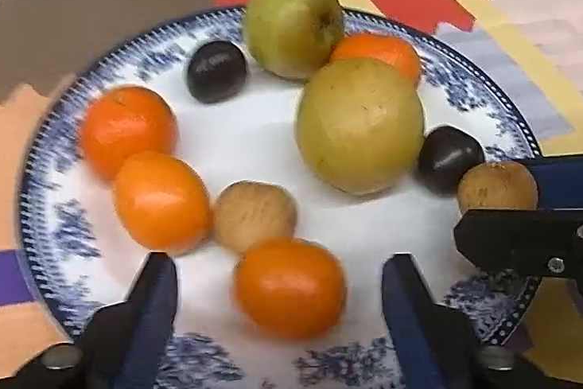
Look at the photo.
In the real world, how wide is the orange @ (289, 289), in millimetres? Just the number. 33
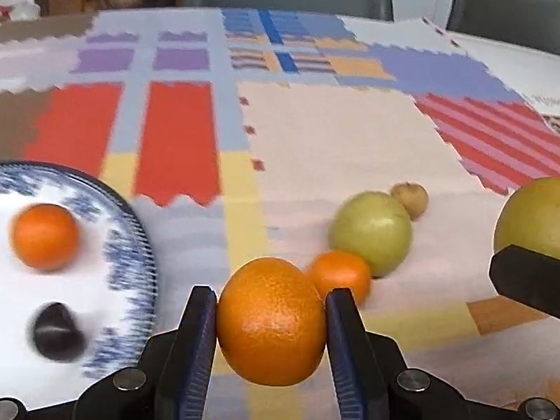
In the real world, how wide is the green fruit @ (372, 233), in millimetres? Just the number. 47
